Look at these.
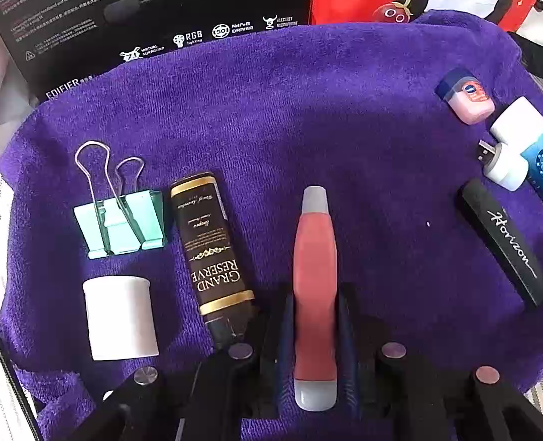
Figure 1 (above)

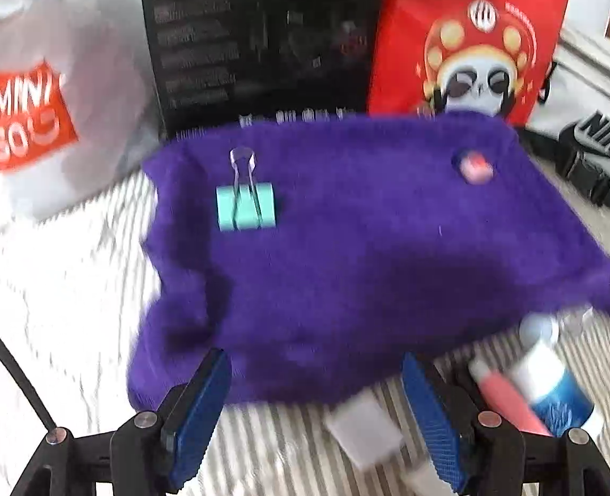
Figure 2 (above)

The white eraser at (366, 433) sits 15.1 centimetres from the camera.
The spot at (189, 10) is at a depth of 20.8 centimetres.
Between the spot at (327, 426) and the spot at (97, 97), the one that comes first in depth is the spot at (327, 426).
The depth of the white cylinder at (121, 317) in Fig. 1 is 10.2 centimetres.
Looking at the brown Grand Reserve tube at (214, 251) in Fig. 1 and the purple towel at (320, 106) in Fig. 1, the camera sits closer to the brown Grand Reserve tube.
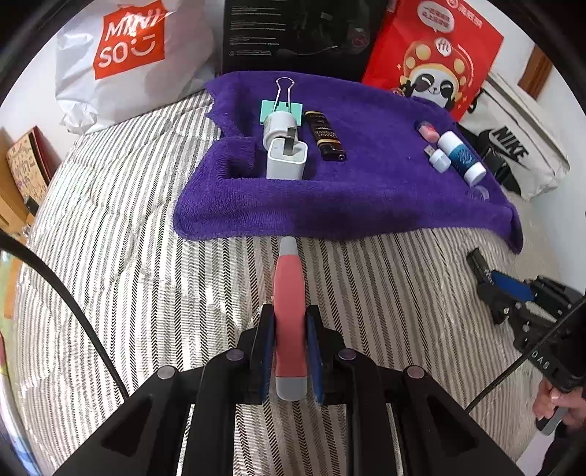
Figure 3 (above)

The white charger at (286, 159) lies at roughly 13.9 centimetres from the camera.
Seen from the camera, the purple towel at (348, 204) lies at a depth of 13.2 centimetres.
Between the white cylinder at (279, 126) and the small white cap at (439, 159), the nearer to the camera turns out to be the white cylinder.
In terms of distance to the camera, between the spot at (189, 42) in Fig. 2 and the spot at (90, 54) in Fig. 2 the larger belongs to the spot at (189, 42) in Fig. 2.
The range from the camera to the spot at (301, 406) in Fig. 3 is 10.5 centimetres.
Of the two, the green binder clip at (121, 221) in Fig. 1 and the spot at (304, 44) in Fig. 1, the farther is the spot at (304, 44) in Fig. 1.
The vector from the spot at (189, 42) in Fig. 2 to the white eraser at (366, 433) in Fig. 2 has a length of 31.7 centimetres.
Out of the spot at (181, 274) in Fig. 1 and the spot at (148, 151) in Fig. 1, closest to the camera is the spot at (181, 274) in Fig. 1.
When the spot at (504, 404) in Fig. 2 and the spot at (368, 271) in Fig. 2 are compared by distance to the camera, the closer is the spot at (504, 404) in Fig. 2.
